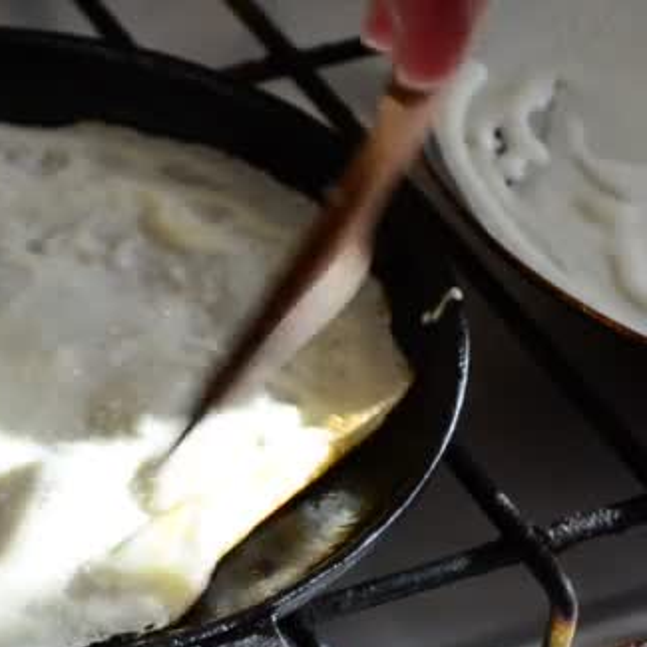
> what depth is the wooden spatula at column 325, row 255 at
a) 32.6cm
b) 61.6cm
b) 61.6cm
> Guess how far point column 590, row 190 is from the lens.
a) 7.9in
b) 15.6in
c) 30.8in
c) 30.8in
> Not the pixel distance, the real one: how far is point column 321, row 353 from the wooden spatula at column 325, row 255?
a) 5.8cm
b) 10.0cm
b) 10.0cm
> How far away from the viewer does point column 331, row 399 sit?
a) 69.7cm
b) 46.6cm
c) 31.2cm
a) 69.7cm
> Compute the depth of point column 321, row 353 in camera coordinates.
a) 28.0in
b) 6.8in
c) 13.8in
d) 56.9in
a) 28.0in
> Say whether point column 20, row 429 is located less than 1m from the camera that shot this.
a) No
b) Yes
b) Yes
